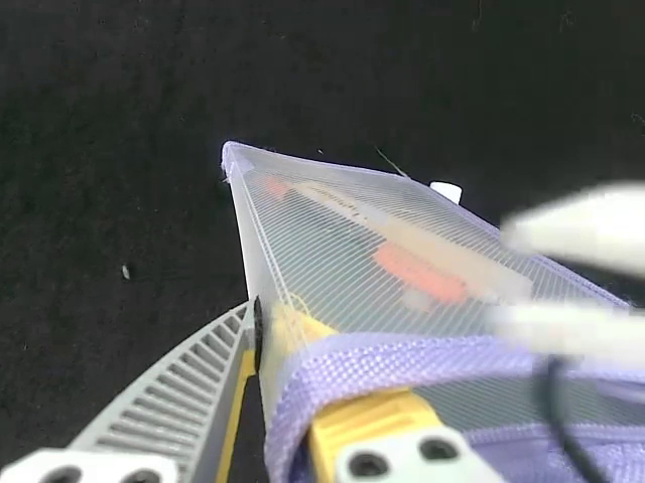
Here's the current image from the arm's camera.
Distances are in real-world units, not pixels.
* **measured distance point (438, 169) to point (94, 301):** 23.2 cm
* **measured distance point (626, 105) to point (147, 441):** 36.1 cm
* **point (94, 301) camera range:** 27.8 cm
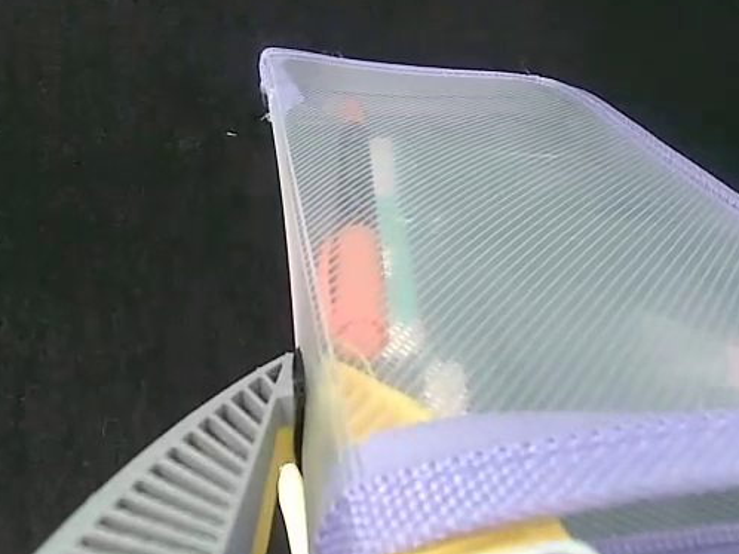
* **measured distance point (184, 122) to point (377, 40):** 8.1 cm
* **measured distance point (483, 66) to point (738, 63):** 10.6 cm
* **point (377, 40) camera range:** 26.2 cm
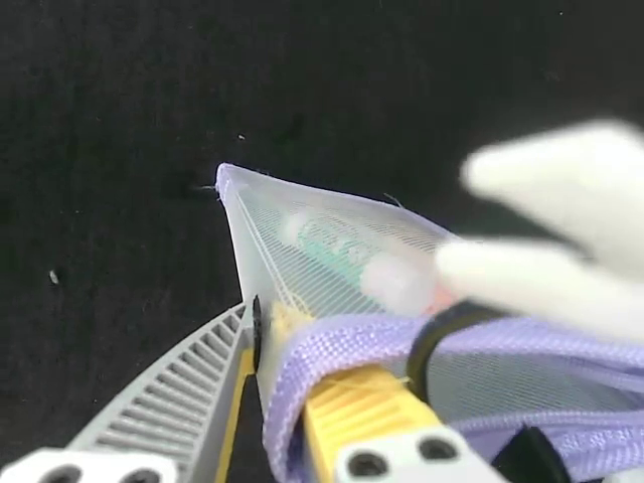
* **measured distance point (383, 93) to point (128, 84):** 16.5 cm
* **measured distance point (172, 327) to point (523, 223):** 24.8 cm
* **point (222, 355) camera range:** 11.0 cm
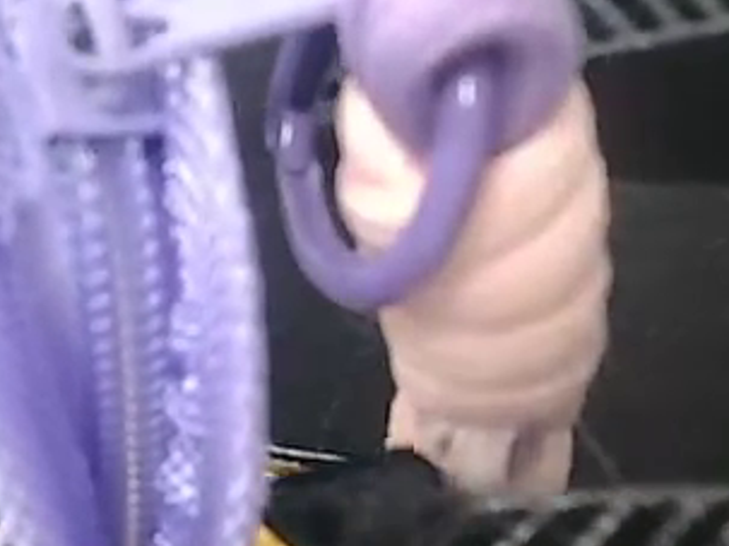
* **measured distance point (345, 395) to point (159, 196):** 24.7 cm
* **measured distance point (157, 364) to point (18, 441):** 1.3 cm
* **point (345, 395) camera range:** 32.8 cm
